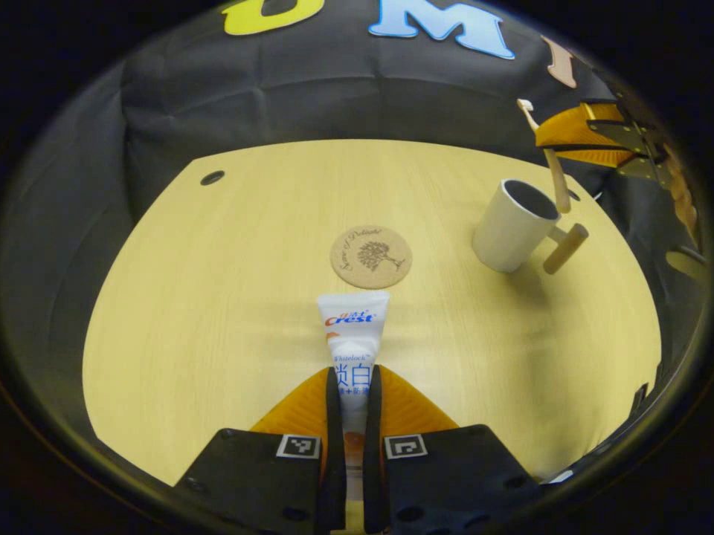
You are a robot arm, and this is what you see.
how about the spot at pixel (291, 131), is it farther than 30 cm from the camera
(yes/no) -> Yes
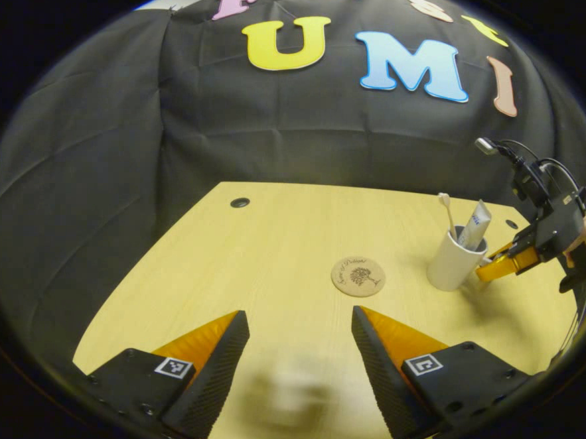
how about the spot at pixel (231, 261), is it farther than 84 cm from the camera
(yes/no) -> No
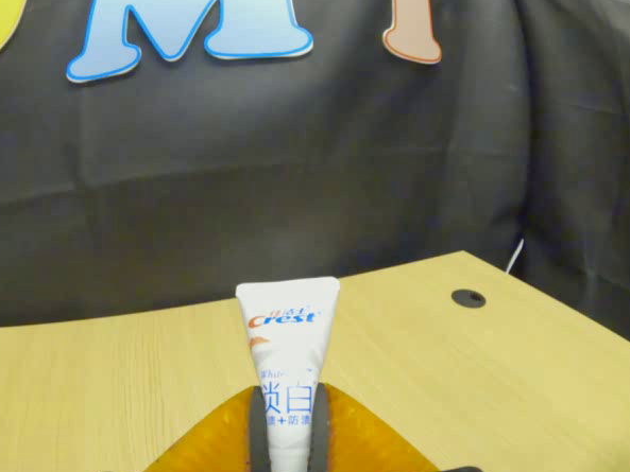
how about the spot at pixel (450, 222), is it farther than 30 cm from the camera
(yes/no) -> Yes
